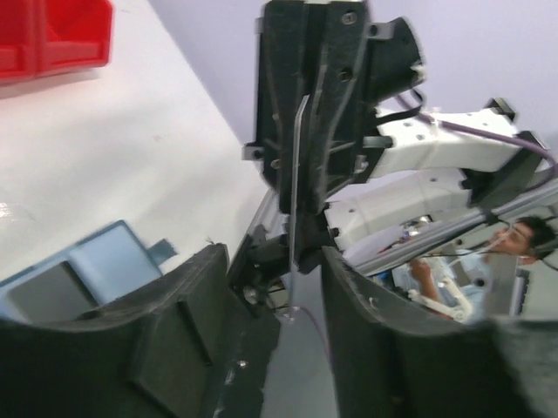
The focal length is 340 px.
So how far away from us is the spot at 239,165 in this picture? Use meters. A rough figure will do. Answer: approx. 0.69 meters
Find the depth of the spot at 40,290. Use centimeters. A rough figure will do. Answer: approx. 25 centimeters
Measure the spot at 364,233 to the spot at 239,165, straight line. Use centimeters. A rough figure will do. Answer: approx. 32 centimeters
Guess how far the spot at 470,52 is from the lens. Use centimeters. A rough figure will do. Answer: approx. 63 centimeters
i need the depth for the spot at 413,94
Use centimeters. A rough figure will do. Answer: approx. 30 centimeters
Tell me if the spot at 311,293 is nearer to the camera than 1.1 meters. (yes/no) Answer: yes
